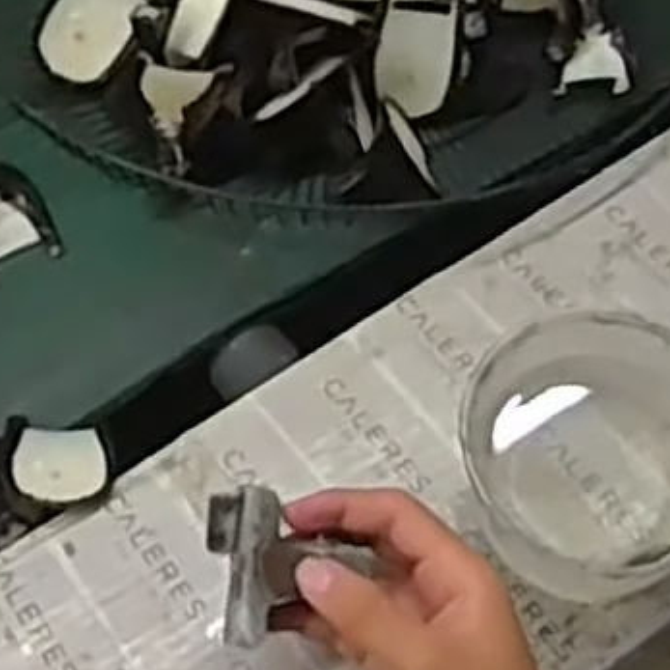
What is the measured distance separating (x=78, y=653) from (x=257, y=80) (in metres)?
0.304

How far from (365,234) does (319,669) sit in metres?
0.226

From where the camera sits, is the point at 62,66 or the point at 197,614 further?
the point at 62,66

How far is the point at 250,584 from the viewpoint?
1.627 feet

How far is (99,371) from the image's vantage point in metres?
0.634

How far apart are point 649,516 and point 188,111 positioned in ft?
0.995

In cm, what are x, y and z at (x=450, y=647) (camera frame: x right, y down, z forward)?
(4.2, 11.4, 47.0)

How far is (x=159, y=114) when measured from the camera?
66.1cm

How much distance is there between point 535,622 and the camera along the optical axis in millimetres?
543

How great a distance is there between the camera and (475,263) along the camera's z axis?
0.632m

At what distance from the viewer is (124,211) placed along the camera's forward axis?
67.4 centimetres

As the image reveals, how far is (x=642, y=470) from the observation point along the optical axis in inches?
22.13

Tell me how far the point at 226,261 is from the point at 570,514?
21.9 centimetres

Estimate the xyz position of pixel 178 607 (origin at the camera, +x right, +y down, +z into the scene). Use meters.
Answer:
(-0.066, 0.115, 0.547)

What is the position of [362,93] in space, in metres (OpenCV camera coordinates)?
(0.015, -0.128, 0.694)

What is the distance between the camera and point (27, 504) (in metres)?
0.578

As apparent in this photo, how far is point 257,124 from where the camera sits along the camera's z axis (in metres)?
0.677

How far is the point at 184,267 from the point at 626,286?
219 mm

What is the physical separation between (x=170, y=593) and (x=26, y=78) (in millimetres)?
295

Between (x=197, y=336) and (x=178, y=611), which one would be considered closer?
(x=178, y=611)
